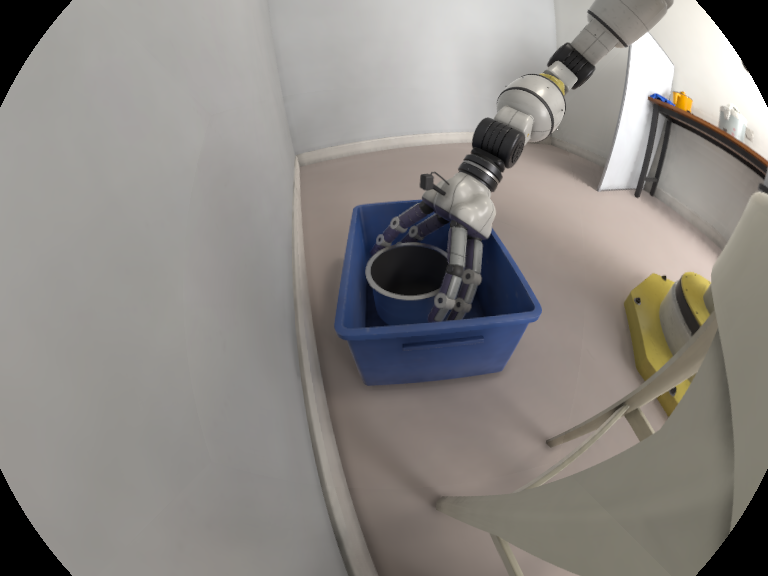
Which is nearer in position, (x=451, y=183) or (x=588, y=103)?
(x=451, y=183)

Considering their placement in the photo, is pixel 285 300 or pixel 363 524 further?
pixel 285 300

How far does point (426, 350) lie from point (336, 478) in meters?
0.231

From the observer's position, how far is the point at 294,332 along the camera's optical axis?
1.393 ft

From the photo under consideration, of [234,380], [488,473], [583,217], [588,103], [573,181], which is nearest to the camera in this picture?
[234,380]

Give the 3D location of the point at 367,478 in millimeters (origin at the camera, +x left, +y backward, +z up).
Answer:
(26, -327, -302)

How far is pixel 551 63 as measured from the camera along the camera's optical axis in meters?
0.402

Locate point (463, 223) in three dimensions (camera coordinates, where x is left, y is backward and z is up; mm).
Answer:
(-133, -404, 108)

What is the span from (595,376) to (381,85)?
205.4 cm

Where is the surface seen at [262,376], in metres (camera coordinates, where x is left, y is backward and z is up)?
(0.120, -0.222, -0.087)

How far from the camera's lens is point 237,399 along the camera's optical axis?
15.7cm

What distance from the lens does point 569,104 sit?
164.6 centimetres

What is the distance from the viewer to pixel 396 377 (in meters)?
0.429

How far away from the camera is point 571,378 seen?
15.78 inches

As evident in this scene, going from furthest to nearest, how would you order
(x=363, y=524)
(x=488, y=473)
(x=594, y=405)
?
(x=594, y=405), (x=488, y=473), (x=363, y=524)

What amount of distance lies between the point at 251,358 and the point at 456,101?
230.5cm

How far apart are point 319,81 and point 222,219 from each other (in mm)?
1798

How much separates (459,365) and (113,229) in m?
0.454

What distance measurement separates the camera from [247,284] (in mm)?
255

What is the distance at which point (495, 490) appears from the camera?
28.5cm

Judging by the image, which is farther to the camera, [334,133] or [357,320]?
[334,133]

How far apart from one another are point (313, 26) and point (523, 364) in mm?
2155

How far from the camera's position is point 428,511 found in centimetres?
27.8
